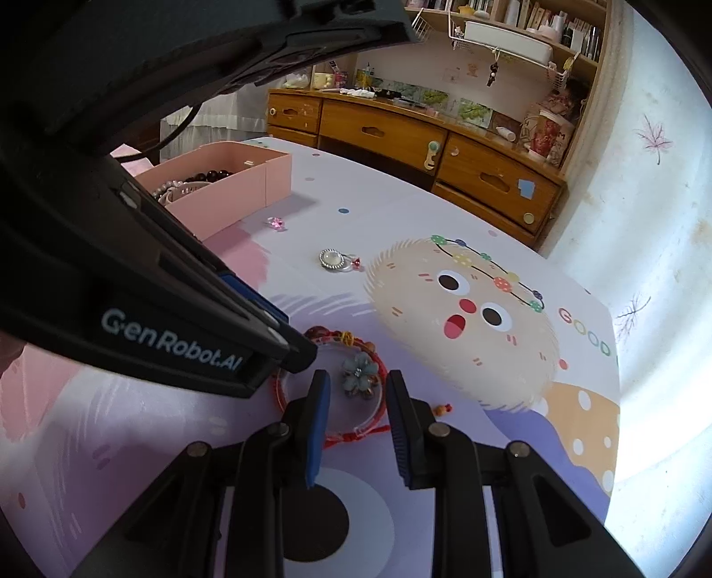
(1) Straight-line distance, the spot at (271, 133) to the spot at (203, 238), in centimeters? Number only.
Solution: 111.5
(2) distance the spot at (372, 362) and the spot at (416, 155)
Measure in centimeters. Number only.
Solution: 76.2
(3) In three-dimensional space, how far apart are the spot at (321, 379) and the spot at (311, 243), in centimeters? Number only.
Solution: 14.0
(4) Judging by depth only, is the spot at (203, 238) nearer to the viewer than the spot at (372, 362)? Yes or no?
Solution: No
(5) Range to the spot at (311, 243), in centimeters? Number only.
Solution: 22.0
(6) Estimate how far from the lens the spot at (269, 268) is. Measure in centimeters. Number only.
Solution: 19.3
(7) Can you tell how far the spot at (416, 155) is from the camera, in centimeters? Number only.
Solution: 71.4
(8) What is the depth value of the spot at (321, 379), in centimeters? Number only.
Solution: 10.9
